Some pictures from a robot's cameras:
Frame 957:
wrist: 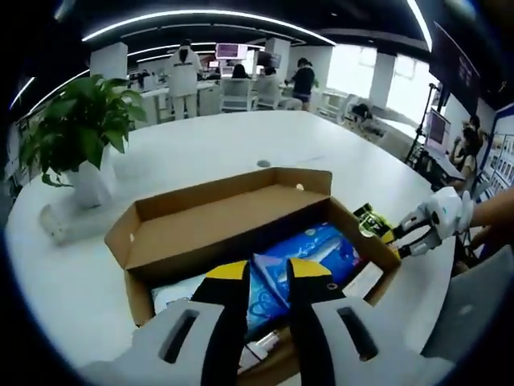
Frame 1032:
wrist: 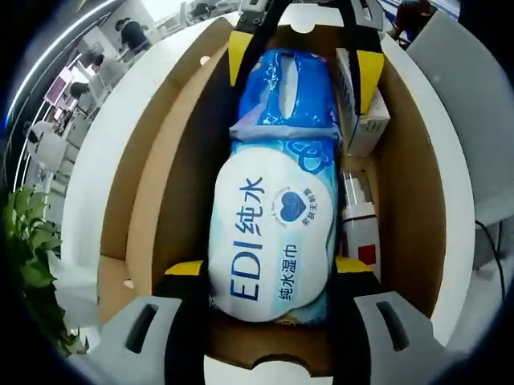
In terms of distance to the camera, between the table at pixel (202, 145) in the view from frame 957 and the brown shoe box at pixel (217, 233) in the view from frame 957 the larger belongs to the table.
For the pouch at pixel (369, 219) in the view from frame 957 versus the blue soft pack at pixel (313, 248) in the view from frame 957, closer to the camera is the blue soft pack.
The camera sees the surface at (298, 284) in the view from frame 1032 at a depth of 8.0 cm.
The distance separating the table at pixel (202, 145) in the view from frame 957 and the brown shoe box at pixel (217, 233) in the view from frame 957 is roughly 43.2 cm.
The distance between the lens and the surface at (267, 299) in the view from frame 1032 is 8.1 cm.
